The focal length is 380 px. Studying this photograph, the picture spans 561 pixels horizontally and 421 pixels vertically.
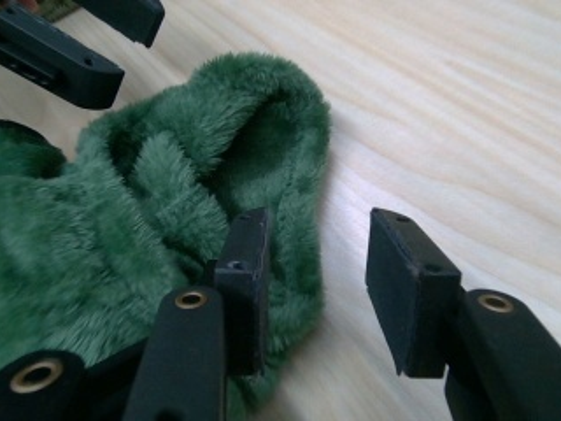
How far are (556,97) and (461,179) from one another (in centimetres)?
6.7

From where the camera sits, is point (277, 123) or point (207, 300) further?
point (277, 123)

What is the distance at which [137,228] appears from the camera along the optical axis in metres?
0.130

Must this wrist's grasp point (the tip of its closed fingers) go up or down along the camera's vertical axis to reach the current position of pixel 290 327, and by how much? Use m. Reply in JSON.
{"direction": "down", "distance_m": 0.031}

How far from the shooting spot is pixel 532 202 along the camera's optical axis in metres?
0.156

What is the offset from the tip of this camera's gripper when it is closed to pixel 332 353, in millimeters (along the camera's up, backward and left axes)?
(-46, -28, -10)

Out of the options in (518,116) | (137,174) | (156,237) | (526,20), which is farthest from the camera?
(526,20)

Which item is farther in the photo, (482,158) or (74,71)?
(482,158)

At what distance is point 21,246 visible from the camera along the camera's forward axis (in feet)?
0.417

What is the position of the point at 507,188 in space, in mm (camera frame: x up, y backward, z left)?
(9, -161, -96)

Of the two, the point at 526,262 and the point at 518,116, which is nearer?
the point at 526,262

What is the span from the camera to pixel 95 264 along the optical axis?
0.127 m

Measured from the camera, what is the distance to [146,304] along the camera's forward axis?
10.7cm

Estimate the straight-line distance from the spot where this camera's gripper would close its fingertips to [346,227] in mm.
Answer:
55

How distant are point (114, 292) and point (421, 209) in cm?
12.3

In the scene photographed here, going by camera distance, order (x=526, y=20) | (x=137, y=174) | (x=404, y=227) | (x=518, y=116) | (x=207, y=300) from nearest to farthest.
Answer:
(x=207, y=300) → (x=404, y=227) → (x=137, y=174) → (x=518, y=116) → (x=526, y=20)

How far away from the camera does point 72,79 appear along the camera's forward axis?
5.63 inches

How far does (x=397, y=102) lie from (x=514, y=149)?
0.058 m

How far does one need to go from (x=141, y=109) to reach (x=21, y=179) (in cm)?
5.4

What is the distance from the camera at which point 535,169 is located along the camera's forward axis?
163 millimetres

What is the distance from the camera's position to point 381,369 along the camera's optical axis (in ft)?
0.444

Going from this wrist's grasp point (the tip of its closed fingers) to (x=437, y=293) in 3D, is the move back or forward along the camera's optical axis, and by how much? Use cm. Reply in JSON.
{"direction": "back", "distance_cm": 4.1}

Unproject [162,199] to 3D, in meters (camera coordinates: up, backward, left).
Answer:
(0.004, -0.146, 0.045)

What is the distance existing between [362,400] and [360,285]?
0.041m

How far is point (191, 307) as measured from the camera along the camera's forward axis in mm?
66

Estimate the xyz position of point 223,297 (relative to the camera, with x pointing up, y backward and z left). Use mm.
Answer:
(-16, -72, 11)

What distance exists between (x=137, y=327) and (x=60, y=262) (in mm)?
46
